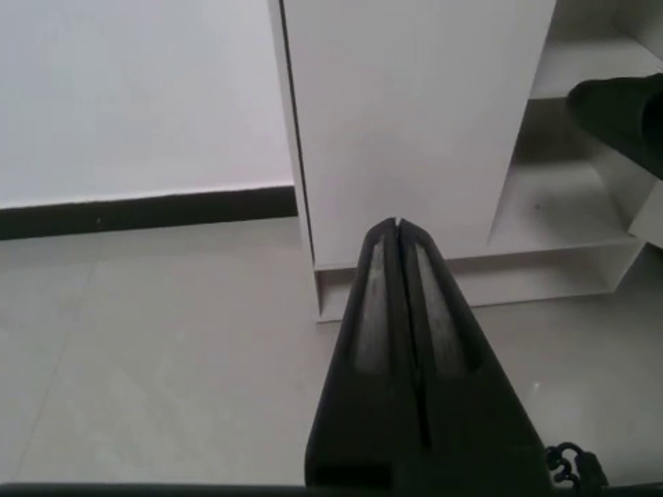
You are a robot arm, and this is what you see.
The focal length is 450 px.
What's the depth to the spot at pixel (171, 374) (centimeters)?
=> Approximately 58.2 centimeters
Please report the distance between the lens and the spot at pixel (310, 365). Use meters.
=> Approximately 0.582 meters
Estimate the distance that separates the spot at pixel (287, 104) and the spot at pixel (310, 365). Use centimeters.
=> Approximately 33.9 centimeters
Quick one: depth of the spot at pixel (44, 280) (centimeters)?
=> Approximately 68.9 centimeters
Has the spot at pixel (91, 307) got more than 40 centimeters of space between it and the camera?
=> Yes
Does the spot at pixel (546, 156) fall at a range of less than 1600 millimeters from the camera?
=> Yes
